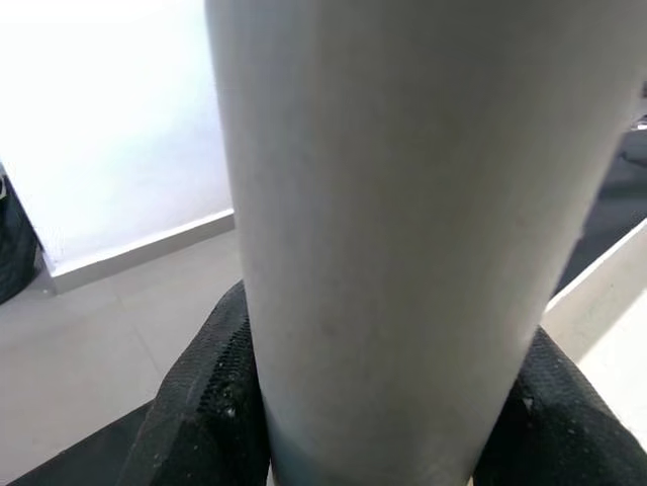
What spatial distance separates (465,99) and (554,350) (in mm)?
45

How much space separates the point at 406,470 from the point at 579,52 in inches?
2.22

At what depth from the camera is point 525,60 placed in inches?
1.62

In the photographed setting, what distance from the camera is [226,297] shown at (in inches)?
2.97

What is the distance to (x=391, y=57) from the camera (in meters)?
0.041

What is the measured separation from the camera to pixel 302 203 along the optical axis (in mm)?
51

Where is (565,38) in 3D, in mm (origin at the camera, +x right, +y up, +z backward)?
(24, 20, -41)

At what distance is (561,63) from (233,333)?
2.26 inches

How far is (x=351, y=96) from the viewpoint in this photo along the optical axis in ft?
0.141

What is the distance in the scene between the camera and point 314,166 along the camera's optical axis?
0.048 m

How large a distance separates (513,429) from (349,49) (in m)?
0.058

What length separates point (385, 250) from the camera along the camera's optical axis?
2.00 inches

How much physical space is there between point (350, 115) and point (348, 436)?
0.139 ft

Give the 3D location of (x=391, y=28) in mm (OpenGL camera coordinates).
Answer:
(6, 20, -39)

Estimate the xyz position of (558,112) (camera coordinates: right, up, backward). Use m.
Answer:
(0.026, 0.014, -0.045)

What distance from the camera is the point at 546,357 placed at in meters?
0.063

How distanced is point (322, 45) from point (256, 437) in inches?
2.20

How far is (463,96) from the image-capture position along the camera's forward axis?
0.042 metres
